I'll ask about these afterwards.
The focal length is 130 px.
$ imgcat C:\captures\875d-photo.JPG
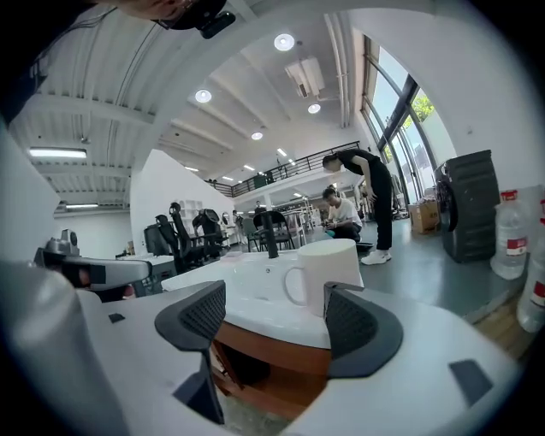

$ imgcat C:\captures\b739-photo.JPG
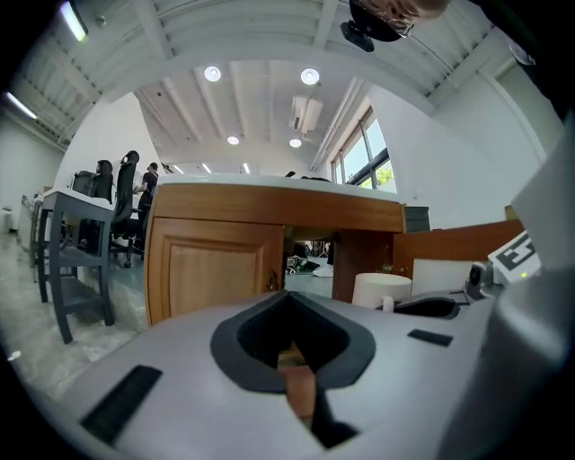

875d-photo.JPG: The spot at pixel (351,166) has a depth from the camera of 1.2 m.
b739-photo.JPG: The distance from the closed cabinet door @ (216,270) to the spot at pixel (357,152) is 5.2 m.
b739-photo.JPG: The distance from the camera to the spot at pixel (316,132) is 5.0 m.
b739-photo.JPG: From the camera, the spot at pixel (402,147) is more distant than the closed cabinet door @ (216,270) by 1.7 m.
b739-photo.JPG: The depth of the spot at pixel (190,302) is 0.2 m.
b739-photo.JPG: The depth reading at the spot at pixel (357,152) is 3.9 m.
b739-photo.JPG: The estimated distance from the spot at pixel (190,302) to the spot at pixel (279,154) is 7.5 m.
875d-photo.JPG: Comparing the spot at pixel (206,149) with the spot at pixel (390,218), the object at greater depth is the spot at pixel (206,149).
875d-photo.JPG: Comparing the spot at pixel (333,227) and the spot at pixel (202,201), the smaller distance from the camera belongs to the spot at pixel (333,227).
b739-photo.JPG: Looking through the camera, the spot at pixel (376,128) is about 2.9 m away.
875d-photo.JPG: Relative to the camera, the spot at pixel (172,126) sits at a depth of 4.2 m.
